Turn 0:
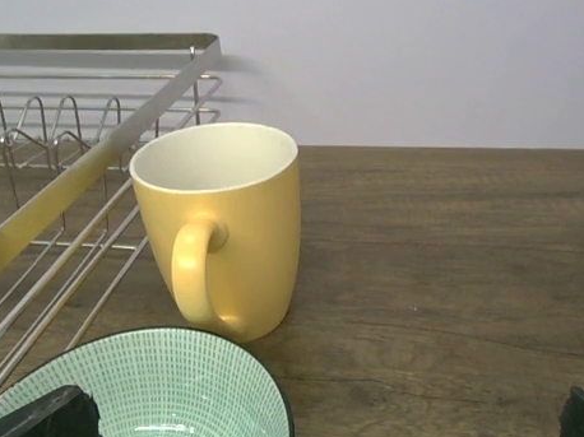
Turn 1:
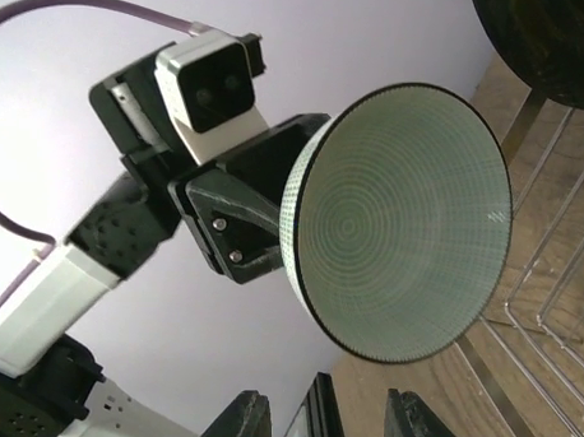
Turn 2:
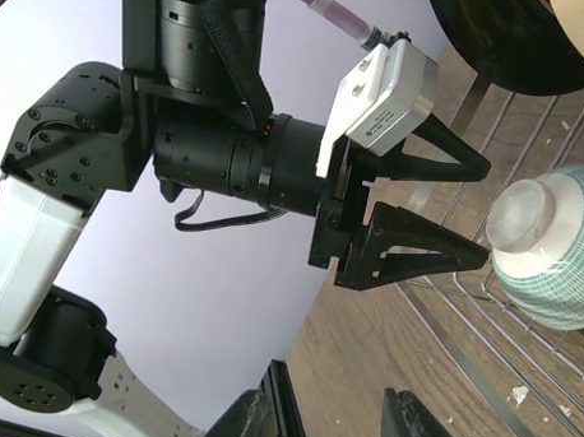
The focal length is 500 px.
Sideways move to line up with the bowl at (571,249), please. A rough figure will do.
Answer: right by 14 cm
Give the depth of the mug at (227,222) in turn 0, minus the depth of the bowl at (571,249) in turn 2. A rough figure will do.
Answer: -6 cm
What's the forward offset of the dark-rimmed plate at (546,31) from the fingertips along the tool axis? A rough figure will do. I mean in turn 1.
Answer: 22 cm
